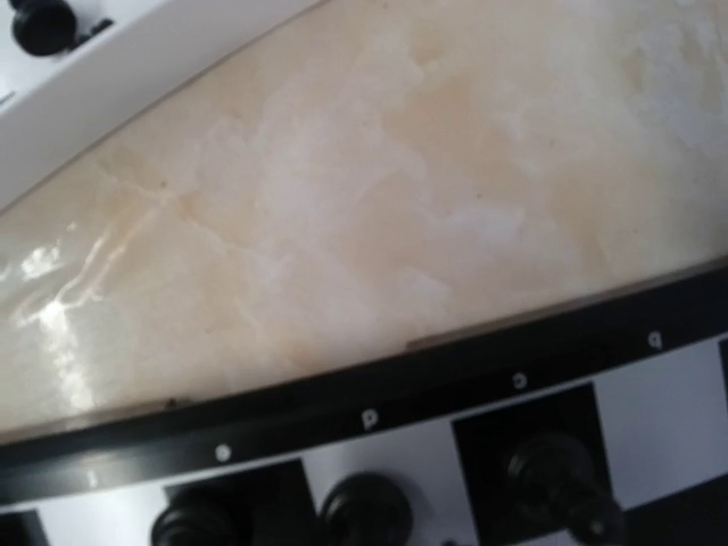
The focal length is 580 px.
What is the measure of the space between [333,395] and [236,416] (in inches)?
0.82

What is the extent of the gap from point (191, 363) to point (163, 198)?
0.039 metres

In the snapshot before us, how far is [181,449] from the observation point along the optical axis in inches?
4.60

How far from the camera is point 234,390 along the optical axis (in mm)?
133

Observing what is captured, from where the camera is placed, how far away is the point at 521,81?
0.132 metres

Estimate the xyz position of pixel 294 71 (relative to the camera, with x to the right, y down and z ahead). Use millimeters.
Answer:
(-15, -48, 132)

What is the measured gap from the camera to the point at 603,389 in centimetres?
11.7

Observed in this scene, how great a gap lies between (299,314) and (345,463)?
3.6 centimetres

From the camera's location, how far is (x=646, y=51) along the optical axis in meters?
0.132

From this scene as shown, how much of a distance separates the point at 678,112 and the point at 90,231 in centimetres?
14.9

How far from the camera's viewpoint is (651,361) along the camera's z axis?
0.117 metres

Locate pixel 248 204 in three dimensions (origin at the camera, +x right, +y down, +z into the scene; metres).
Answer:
(-0.025, -0.016, 0.132)

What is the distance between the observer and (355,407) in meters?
0.117

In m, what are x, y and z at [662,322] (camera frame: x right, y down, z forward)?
(0.066, 0.011, 0.117)

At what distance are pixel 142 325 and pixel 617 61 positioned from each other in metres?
0.133

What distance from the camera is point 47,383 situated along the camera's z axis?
0.437 feet

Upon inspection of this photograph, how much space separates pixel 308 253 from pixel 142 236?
40mm

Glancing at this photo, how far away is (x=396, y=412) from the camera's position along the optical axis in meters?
0.117
